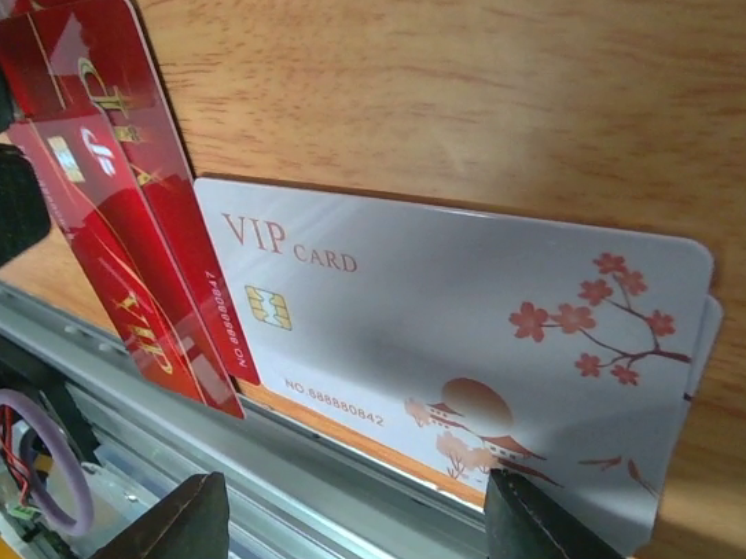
Query: Suppose the picture is reflected across a vertical line. Would the white card at <474, 339> then sit to the left or right of the red VIP card at <50, 47>?
Result: left
Query: Which arrow key, left or right, moves a cursor on this image from the white card at <474, 339> toward the red VIP card at <50, 47>?
Result: left
